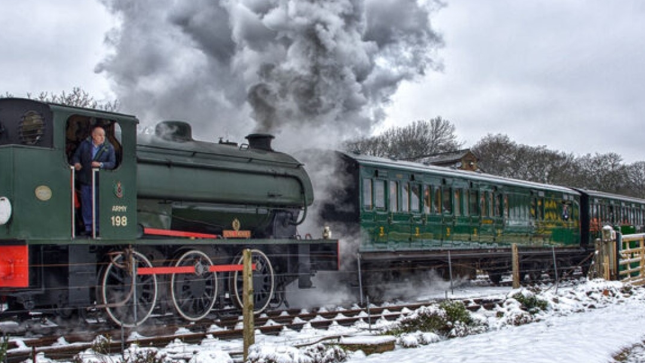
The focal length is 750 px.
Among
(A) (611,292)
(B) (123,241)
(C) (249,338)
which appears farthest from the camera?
(A) (611,292)

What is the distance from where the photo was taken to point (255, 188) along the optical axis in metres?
12.4

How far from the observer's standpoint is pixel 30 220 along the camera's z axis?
9.02 metres

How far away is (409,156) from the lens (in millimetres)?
45706

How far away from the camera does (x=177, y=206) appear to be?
11.3 m

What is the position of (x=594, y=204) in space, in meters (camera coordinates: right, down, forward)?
(9.22, 0.77, 25.21)

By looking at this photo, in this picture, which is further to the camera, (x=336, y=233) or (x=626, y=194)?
(x=626, y=194)

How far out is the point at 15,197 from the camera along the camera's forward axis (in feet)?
29.2

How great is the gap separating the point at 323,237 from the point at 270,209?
1.20 m

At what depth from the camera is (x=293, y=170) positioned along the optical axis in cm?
1352

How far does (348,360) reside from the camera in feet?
27.9

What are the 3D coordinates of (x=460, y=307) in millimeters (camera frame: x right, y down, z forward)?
(2045, 1859, 10949)

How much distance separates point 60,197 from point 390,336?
14.8ft

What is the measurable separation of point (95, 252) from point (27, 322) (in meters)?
1.39

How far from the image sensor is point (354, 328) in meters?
10.8

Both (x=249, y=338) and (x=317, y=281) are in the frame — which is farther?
(x=317, y=281)

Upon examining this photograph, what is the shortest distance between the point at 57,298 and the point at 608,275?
12.6 m

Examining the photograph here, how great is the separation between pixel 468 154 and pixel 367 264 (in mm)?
21156

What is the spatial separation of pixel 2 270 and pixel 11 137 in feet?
5.73

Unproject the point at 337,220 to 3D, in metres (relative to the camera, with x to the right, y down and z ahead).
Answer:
(0.30, 0.79, 15.06)

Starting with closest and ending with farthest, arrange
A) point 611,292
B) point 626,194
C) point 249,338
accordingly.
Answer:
point 249,338 < point 611,292 < point 626,194

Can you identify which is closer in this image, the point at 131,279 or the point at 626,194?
the point at 131,279

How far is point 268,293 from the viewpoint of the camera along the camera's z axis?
12.5 m
